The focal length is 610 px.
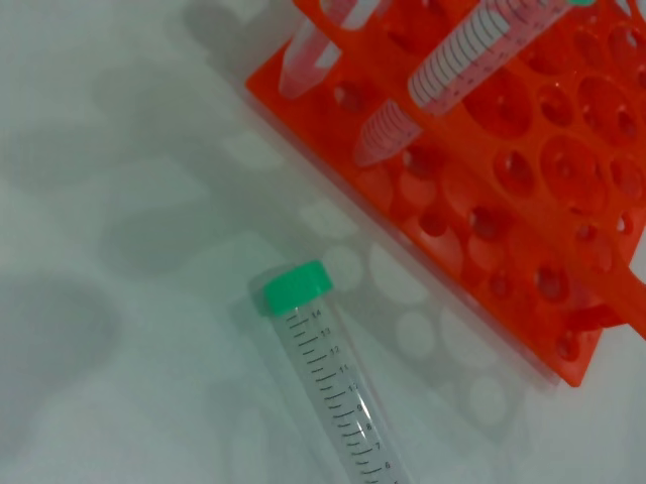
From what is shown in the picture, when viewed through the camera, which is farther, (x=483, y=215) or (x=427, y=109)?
(x=483, y=215)

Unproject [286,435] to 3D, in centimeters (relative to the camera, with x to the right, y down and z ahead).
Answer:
(-0.9, 5.9, 19.1)

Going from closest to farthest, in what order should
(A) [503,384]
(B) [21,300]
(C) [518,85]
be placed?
(B) [21,300] < (C) [518,85] < (A) [503,384]

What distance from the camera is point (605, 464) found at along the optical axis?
0.790 feet

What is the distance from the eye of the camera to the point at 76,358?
17.2 cm

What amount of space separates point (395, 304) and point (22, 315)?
121 millimetres

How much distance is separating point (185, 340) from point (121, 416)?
1.09 inches

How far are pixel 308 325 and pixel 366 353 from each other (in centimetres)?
3.2

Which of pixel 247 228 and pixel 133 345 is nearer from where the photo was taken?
pixel 133 345

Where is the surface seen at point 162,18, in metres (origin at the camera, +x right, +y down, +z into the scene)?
(-0.054, -0.079, 0.217)

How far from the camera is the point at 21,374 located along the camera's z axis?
16.5 cm

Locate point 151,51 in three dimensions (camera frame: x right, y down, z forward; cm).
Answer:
(-5.6, -6.6, 21.2)

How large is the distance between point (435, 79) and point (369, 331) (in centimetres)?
8.8

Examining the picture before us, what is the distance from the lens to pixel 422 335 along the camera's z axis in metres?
0.223

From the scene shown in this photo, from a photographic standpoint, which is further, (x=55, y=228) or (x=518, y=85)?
(x=518, y=85)

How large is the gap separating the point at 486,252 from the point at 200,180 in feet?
0.360

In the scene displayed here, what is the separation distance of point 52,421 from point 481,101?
163mm

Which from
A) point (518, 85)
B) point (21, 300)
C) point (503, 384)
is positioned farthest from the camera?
point (503, 384)

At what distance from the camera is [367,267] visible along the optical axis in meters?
0.222

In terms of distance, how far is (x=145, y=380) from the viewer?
0.584ft

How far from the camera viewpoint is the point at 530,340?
0.762 ft

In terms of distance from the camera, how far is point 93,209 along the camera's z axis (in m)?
0.187

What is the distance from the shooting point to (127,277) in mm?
185
